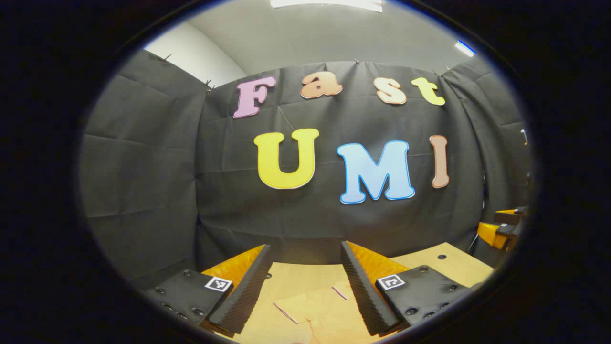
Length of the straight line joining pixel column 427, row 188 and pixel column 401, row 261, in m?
0.491 meters

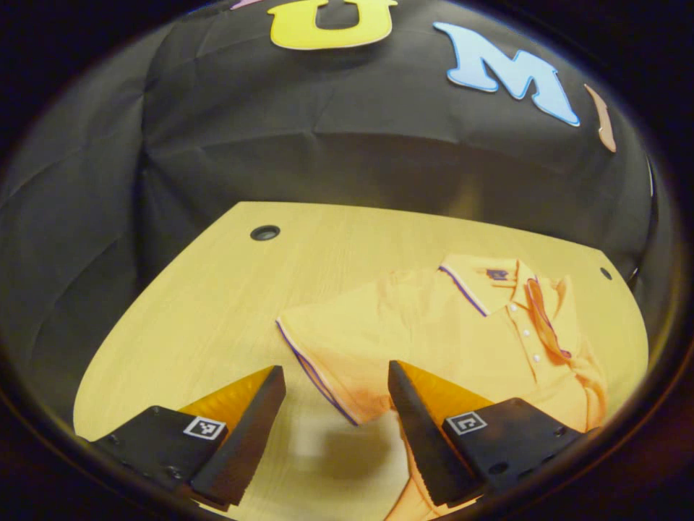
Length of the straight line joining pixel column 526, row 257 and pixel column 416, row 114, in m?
0.423 meters

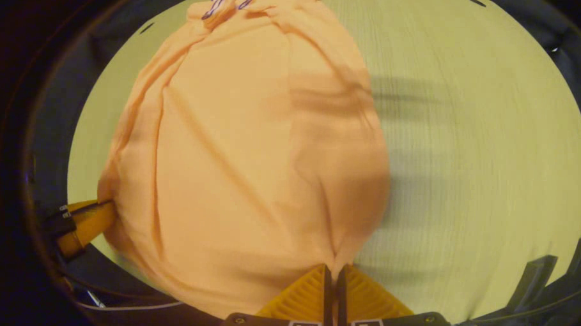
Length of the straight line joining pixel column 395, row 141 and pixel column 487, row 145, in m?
0.082 meters

